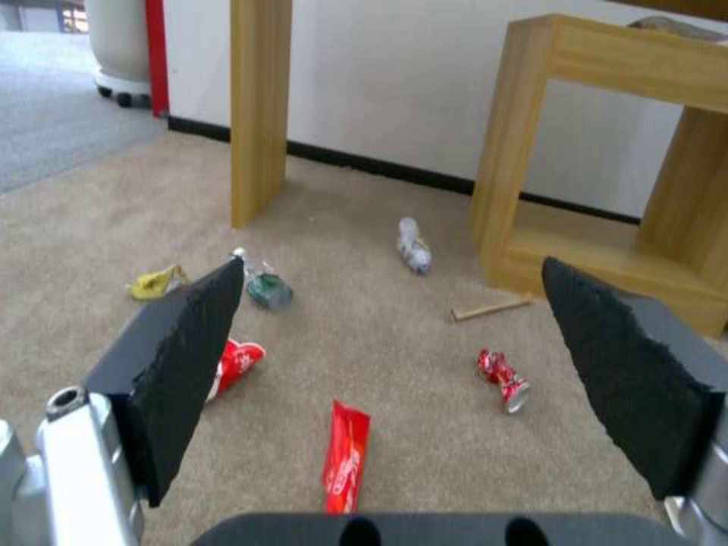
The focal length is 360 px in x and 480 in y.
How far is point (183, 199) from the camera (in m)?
1.029
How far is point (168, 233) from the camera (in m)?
0.872
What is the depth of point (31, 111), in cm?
143.3
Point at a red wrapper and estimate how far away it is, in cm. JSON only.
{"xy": [349, 423], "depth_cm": 51.5}
